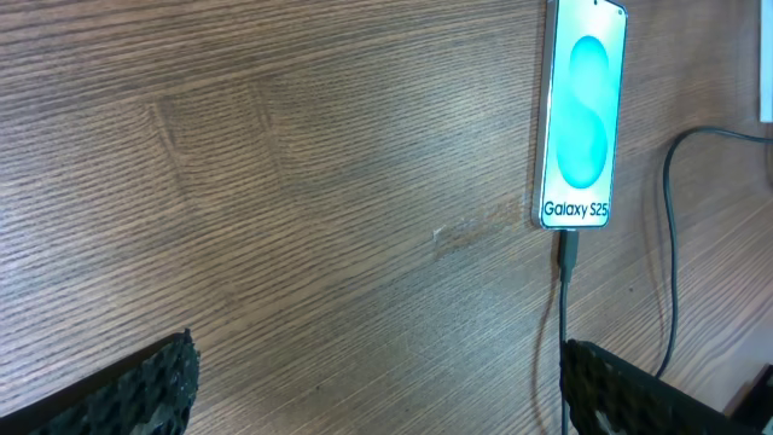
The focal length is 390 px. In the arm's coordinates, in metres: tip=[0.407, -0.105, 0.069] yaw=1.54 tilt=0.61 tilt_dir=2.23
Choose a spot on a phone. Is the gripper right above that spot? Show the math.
Phone: pixel (586, 25)
Going straight down, the gripper lands at: (293, 284)
Offset right in the image: about 0.175 m
Offset up in the image: about 0.140 m
Image right, in the arm's axes = (cos(yaw), sin(yaw)) = (cos(1.54), sin(1.54)) = (0.031, 1.000)
Image up, in the arm's axes = (-sin(yaw), cos(yaw)) = (-1.000, 0.031)
Move = offset right * image right + offset up * image up = 0.175 * (0.031, 1.000) + 0.140 * (-1.000, 0.031) = (-0.135, 0.179) m
Target = tip + move = (0.407, -0.105) + (-0.135, 0.179) = (0.272, 0.074) m
Length of the move = sqrt((-0.135)^2 + 0.179^2) = 0.224 m
Lined up (within 0.02 m)? 0.224 >= 0.02, so no
